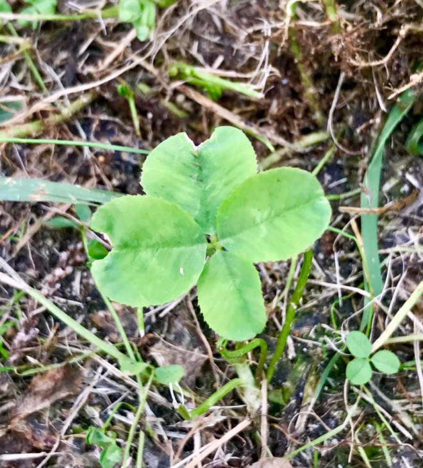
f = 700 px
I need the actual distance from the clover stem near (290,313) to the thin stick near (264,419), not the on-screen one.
Roughly 0.02 meters in a straight line.

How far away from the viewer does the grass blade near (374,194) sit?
Roughly 0.14 meters from the viewpoint.

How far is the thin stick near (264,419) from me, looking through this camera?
About 0.13 meters.

